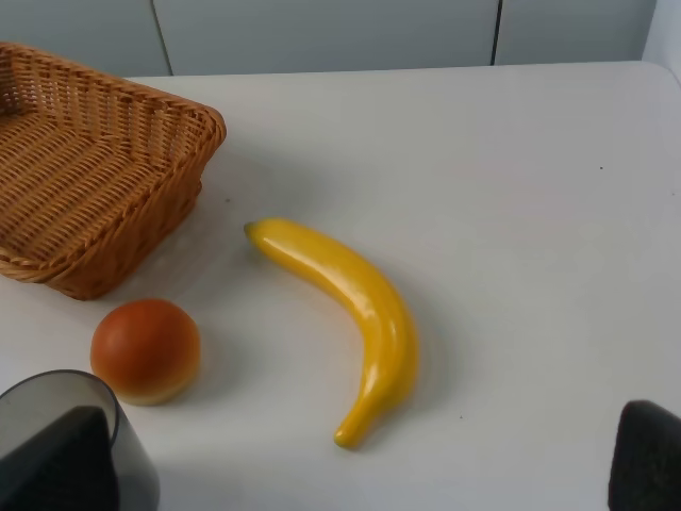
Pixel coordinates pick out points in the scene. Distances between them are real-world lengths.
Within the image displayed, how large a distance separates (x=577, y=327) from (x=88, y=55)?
0.704 m

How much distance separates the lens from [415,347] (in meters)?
0.407

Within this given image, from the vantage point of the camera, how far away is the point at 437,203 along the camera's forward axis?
53.2 cm

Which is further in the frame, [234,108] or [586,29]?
[586,29]

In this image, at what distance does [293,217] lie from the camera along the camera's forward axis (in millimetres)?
530

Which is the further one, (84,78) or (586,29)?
(586,29)

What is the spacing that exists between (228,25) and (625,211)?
52.6 cm

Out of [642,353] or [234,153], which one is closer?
[642,353]

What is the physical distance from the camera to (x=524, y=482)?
0.372 metres

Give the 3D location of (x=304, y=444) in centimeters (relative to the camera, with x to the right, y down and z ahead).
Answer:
(-2.0, 11.3, 39.5)

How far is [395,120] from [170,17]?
0.361 meters

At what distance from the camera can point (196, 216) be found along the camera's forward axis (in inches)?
21.06

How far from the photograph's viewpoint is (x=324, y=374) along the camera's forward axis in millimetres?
427

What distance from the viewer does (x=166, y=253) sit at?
0.509 metres

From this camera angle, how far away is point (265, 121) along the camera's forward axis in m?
0.619

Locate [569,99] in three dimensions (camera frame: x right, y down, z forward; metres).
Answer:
(0.222, -0.154, 0.621)

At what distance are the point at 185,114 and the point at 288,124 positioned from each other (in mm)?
125
